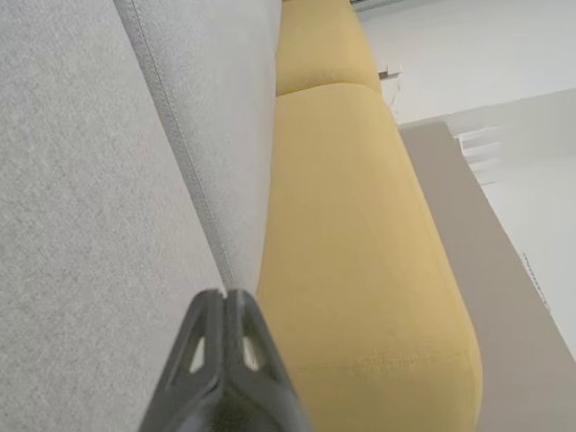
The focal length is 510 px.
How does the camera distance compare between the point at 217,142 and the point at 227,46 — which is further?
the point at 227,46

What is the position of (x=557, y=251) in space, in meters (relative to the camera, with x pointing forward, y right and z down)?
(1.684, 0.828, 0.114)

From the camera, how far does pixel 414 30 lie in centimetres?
286.0

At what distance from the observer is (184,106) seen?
59.7cm

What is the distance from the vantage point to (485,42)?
250.8cm

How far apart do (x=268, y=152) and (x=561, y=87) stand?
1.411 meters

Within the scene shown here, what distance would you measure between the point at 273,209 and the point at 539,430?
651 millimetres

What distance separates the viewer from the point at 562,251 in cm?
168.1

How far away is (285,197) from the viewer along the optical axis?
1.157 meters

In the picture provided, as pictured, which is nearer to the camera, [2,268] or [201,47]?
[2,268]

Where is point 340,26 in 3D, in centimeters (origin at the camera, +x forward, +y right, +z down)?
(212.0, 19.7, -74.2)

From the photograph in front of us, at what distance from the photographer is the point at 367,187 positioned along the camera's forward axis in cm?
113.5

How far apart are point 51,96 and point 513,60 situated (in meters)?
2.356

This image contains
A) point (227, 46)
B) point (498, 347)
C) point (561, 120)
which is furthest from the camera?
point (561, 120)

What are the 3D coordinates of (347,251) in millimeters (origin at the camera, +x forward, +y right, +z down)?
(965, 107, 67)

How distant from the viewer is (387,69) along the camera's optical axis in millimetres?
2512

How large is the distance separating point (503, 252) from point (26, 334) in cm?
132.4

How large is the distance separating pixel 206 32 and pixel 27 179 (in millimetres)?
518

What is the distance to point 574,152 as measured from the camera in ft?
6.888

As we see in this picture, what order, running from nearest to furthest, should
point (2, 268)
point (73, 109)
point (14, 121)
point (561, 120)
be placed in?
point (2, 268) → point (14, 121) → point (73, 109) → point (561, 120)

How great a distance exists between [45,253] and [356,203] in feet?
3.016

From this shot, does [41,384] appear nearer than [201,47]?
Yes

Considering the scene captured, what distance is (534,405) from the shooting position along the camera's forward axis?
97.7cm
